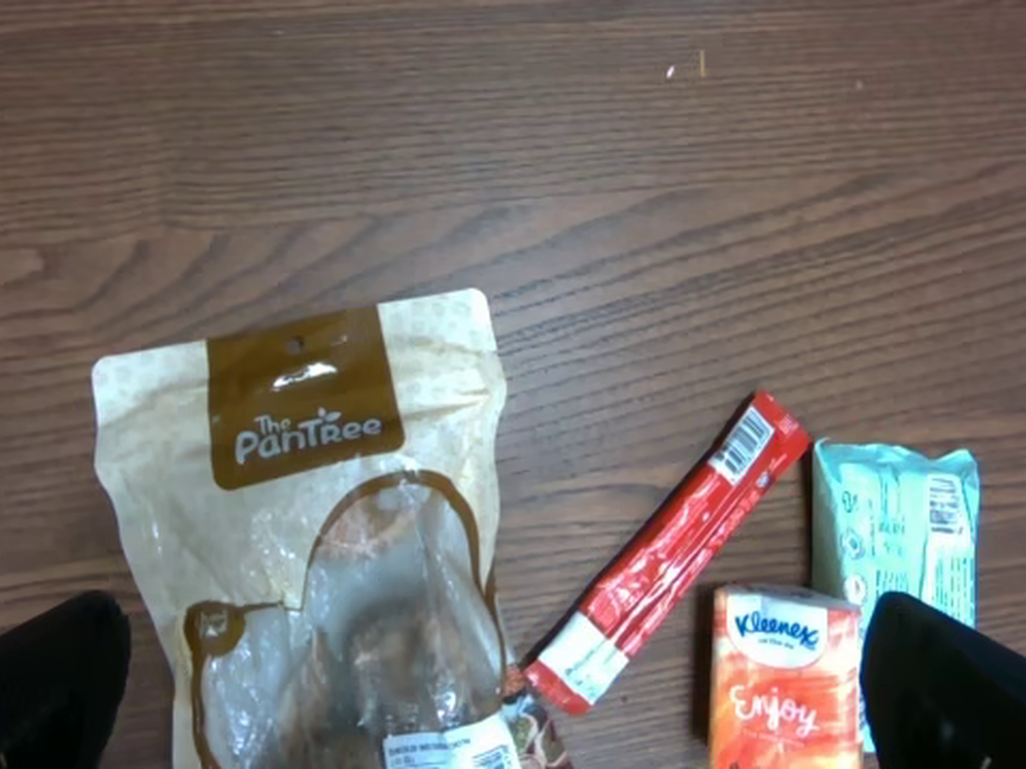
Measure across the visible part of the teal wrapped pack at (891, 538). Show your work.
Actual size ≈ 7.4 cm
Edge pixels: (813, 538), (977, 538)
Size in the image = 977 - 813 = 164 px
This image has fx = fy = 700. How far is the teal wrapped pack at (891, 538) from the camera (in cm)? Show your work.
Depth = focal length * actual size / size in the image = 700 * 7.4 / 164 = 31.6 cm
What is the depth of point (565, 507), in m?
0.294
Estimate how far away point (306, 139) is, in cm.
29.0
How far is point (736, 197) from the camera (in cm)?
31.8
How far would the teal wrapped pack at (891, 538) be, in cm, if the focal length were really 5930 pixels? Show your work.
Depth = focal length * actual size / size in the image = 5930 * 7.4 / 164 = 267.6 cm
